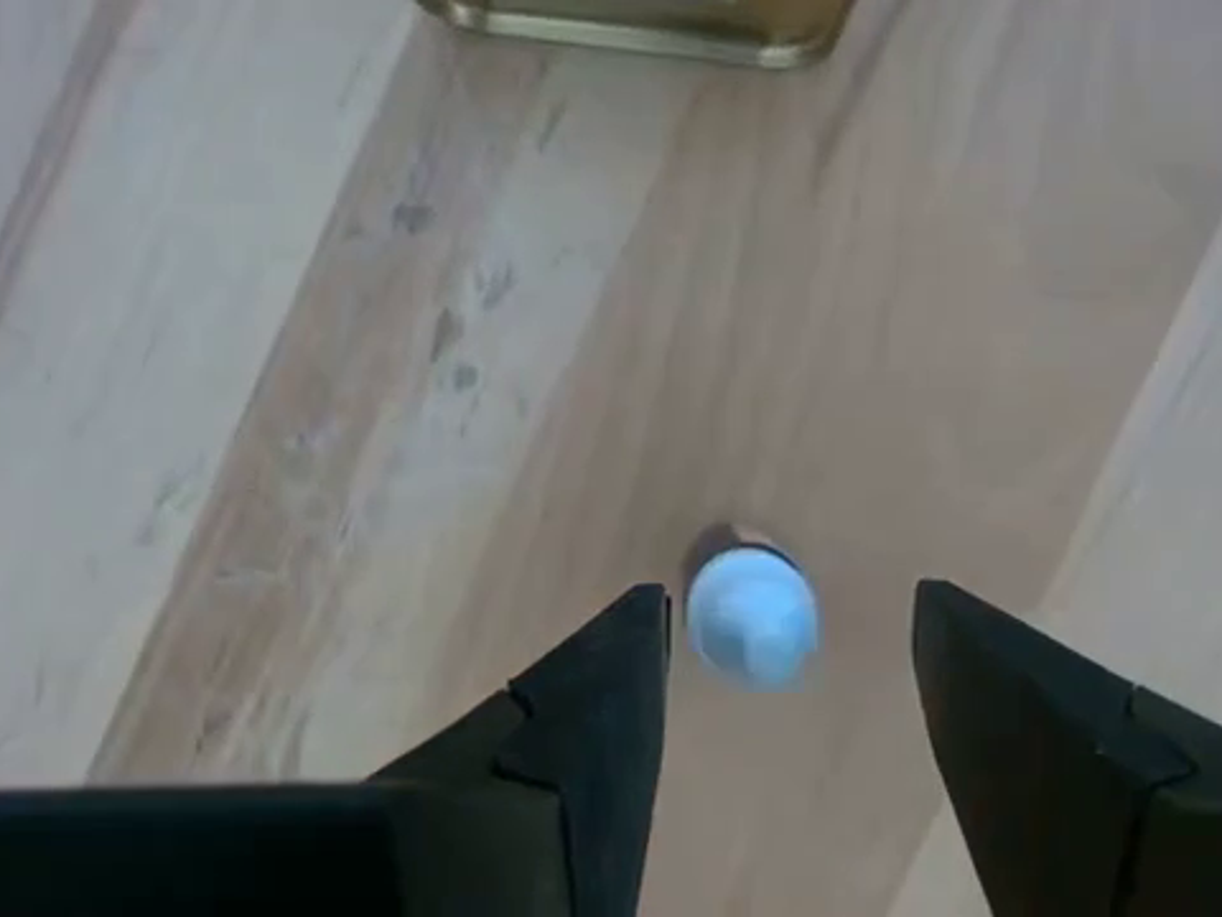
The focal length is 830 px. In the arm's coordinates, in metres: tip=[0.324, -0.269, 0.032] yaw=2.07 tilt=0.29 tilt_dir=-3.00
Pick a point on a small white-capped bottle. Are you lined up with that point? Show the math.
Small white-capped bottle: pixel (754, 615)
Going straight down, the gripper lands at: (778, 600)
Error right in the picture ≈ -0.003 m
Error up in the picture ≈ -0.002 m
Picture right, in the arm's axes = (cos(yaw), sin(yaw)) = (cos(2.07), sin(2.07)) = (-0.479, 0.878)
Picture up, in the arm's axes = (-sin(yaw), cos(yaw)) = (-0.878, -0.479)
Move = error right × picture right + error up × picture up = -0.003 × (-0.479, 0.878) + (-0.002) × (-0.878, -0.479) = (0.003, -0.002) m
New position = tip + move = (0.324, -0.269) + (0.003, -0.002) = (0.327, -0.271) m
Distance to move = √(0.003² + (-0.002)²) = 0.004 m
Lined up (within 0.02 m)? 0.004 < 0.02, so yes
